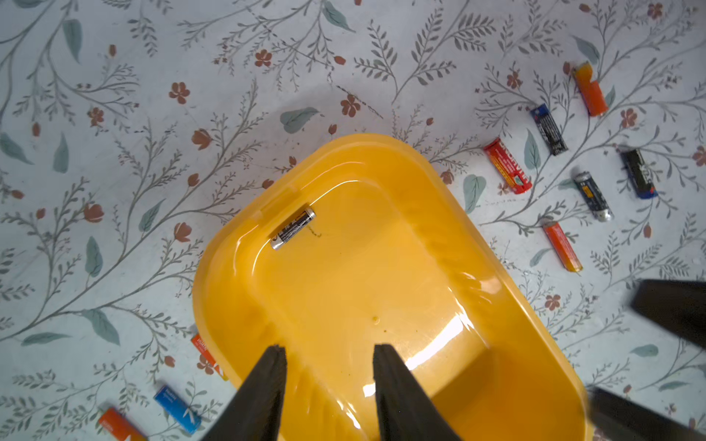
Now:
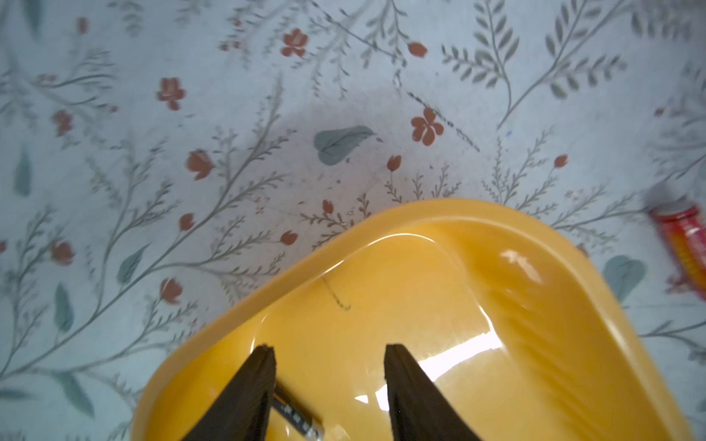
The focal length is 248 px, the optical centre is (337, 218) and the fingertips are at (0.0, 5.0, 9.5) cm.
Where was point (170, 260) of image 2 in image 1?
[181, 209]
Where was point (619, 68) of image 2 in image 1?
[452, 67]
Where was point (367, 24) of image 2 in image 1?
[308, 46]
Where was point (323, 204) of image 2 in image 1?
[289, 159]
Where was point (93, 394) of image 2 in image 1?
[119, 324]
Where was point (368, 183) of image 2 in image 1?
[317, 143]
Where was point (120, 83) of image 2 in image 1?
[141, 87]
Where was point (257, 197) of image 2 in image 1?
[244, 158]
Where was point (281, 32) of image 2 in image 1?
[254, 52]
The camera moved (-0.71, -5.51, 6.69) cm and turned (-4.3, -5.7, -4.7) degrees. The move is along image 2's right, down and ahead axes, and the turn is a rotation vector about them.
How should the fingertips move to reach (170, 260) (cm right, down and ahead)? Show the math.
In image 1: (181, 209)
Lens distortion: small
Corrected for the turn = (181, 209) rotated by (4.3, 5.7, 4.7) degrees = (214, 180)
Shift in y = 180 − 260 = -80 px
Pixels from centre = 180 − 218 = -38 px
Depth = (focal length × move down − pixels from centre × move ahead) / shift = (248 × (-5.51) − (-38) × 6.69) / (-80) = (-1366.48 − (-254.22)) / (-80) = -1112.26 / (-80) = 13.9 cm
Right of the camera ≈ -9.3 cm
Down from the camera ≈ 2.2 cm
From the fingertips = (right, down, depth) − fingertips = (-9.3, 2.2, 13.9) − (0.0, 5.0, 9.5) = (-9.3, -2.8, 4.4) cm
Is that point where the fingertips would close? no
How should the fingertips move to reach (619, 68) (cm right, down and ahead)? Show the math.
In image 1: (452, 67)
Lens distortion: small
Corrected for the turn = (452, 67) rotated by (4.3, 5.7, 4.7) degrees = (505, 43)
Shift in x = 505 − 619 = -114 px
Pixels from centre = 505 − 337 = 168 px
Depth = (focal length × move right − pixels from centre × move ahead) / shift = (248 × (-0.71) − 168 × 6.69) / (-114) = (-176.08 − 1123.92) / (-114) = -1300 / (-114) = 11.4 cm
Right of the camera ≈ 13.1 cm
Down from the camera ≈ -6.5 cm
From the fingertips = (right, down, depth) − fingertips = (13.1, -6.5, 11.4) − (0.0, 5.0, 9.5) = (13.1, -11.5, 1.9) cm
Is that point where the fingertips would close? no
